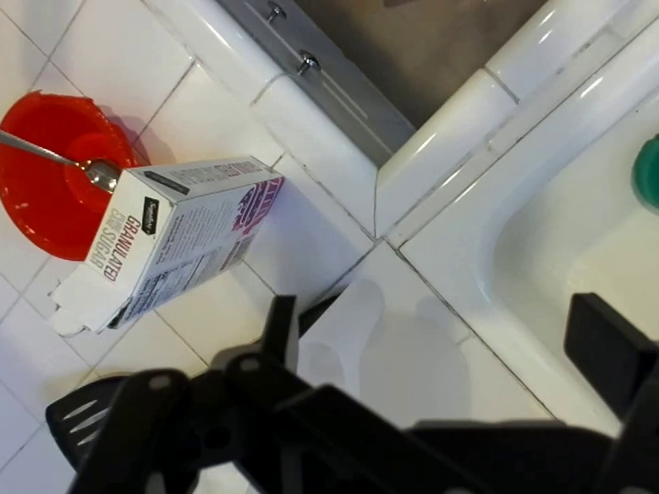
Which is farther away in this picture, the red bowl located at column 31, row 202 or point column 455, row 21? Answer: Point column 455, row 21.
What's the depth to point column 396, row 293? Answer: 17.2 in.
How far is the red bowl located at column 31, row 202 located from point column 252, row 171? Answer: 9.5 in.
